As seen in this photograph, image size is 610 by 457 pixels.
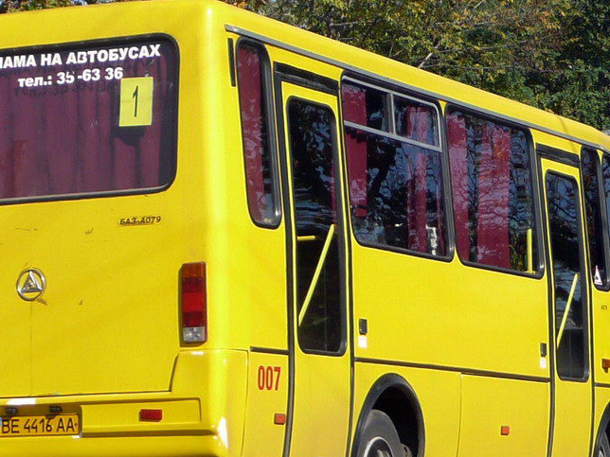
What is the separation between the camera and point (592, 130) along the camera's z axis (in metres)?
14.6

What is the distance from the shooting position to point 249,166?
30.5ft

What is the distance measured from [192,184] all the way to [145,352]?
976mm

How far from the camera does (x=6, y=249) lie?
9.50 metres

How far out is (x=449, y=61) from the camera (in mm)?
26077

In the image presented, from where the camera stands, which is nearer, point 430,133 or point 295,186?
point 295,186

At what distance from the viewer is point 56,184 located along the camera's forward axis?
30.9 feet

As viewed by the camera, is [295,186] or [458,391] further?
[458,391]

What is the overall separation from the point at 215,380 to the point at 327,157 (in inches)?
73.2

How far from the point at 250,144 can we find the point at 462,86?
3251 millimetres

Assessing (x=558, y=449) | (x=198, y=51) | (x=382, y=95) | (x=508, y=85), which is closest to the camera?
(x=198, y=51)

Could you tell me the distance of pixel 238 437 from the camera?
29.4 feet

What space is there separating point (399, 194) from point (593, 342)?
3618mm

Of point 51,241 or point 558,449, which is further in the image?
point 558,449

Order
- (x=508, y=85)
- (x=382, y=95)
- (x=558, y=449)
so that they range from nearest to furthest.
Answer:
(x=382, y=95) → (x=558, y=449) → (x=508, y=85)

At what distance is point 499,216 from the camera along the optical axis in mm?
12331

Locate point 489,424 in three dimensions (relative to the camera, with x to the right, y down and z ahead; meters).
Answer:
(1.34, 1.43, 11.91)

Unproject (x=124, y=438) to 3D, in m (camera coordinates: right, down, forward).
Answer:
(-1.01, 1.17, 9.07)

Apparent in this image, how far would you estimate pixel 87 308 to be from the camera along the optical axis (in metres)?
9.27

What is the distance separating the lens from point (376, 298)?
10.3 m

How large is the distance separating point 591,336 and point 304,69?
15.8 feet

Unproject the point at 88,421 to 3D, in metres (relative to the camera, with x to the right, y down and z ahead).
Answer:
(-1.22, 1.09, 9.18)

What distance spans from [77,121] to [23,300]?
3.57ft
